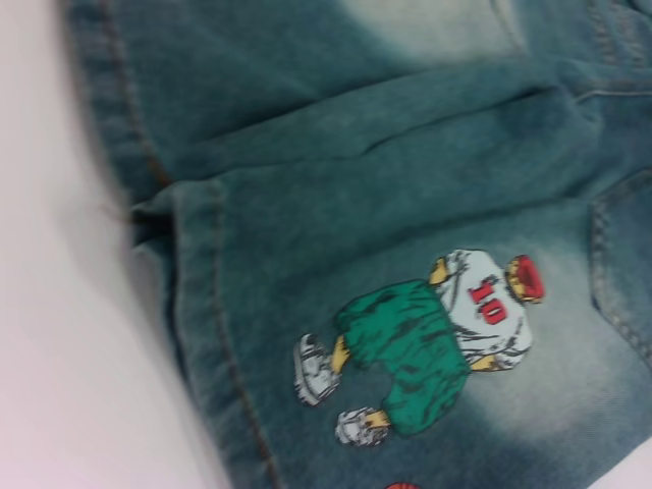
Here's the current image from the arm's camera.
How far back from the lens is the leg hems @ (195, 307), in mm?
199 mm
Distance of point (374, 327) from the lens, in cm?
24.9 cm
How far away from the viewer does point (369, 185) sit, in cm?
25.4 cm
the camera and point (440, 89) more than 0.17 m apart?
yes
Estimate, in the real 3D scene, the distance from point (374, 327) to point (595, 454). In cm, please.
14.3 cm
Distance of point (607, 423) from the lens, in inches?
12.6 in
